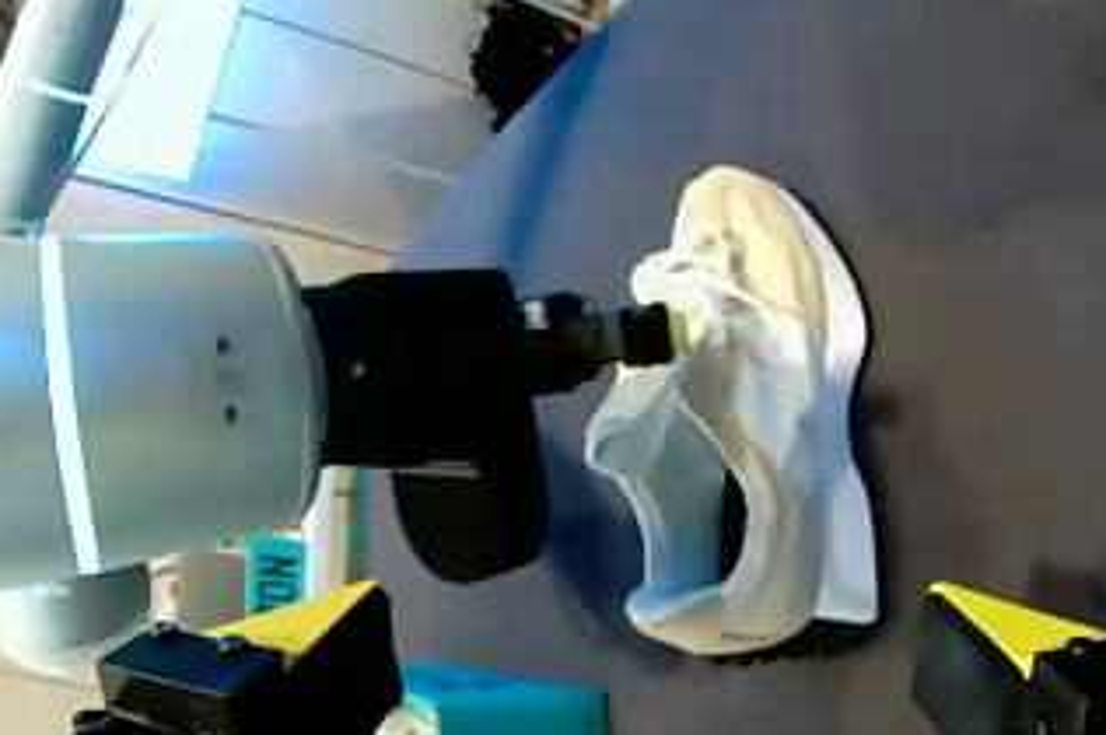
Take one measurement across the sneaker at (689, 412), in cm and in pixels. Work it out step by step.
Physical size ≈ 13.6 cm
Edge pixels: (594, 416), (853, 406)
Apparent size = √((853 − 594)² + (416 − 406)²) = 259 px
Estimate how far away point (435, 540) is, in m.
0.264
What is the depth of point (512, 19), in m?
2.647
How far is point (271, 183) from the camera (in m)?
2.174
